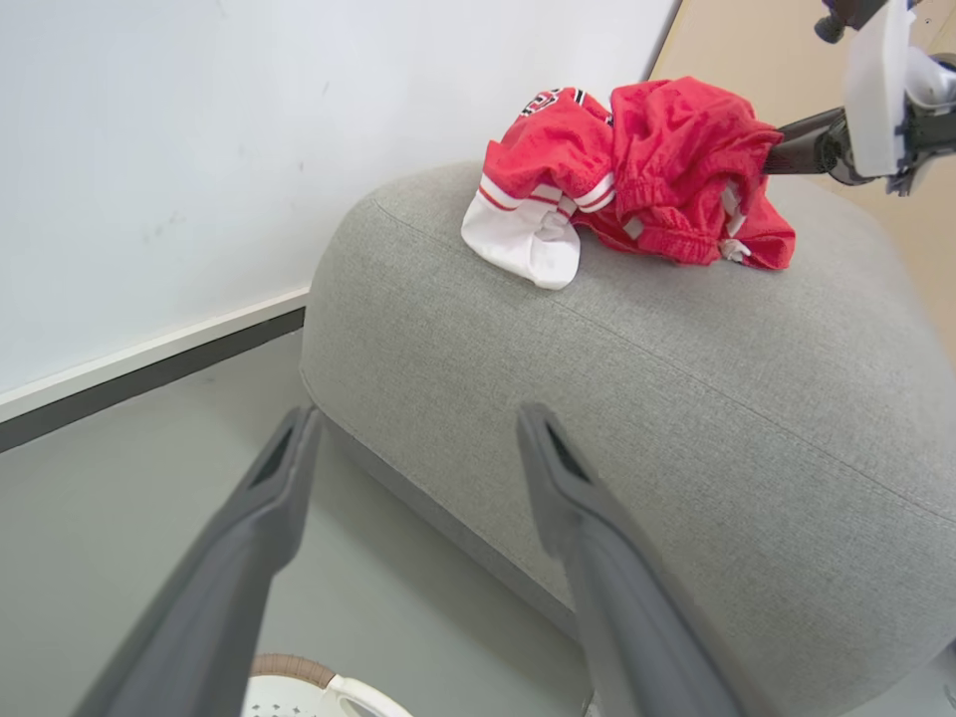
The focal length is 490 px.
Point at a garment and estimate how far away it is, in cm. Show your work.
Location: (547, 180)
Endpoints: (487, 151), (599, 208)
Size in the image = √((599 − 487)² + (208 − 151)²) = 126 px
Physical size ≈ 9.3 cm
Depth = focal length × physical size / size in the image = 490 × 9.3 / 126 = 36.2 cm
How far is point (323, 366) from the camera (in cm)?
48.7
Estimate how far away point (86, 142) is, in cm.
42.1
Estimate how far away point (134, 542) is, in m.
0.473
